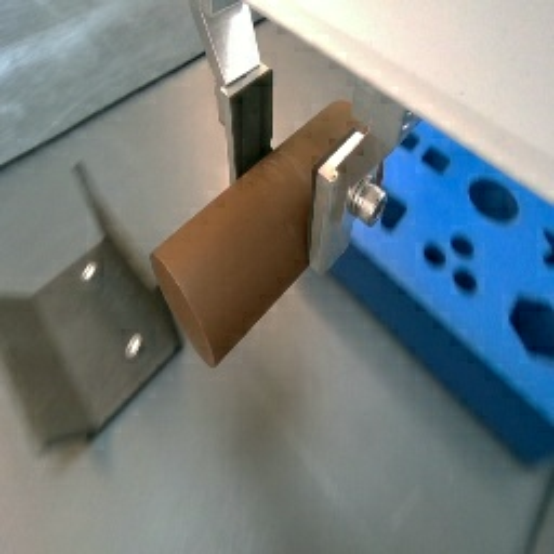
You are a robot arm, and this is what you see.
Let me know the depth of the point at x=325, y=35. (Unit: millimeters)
80 mm
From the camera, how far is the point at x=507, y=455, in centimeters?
25.1 cm
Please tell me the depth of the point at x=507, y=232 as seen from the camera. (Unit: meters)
0.282 m
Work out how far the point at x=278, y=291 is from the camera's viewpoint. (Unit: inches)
5.2 in
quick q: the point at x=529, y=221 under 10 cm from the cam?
no
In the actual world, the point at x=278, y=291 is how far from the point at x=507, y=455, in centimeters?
23.3 cm
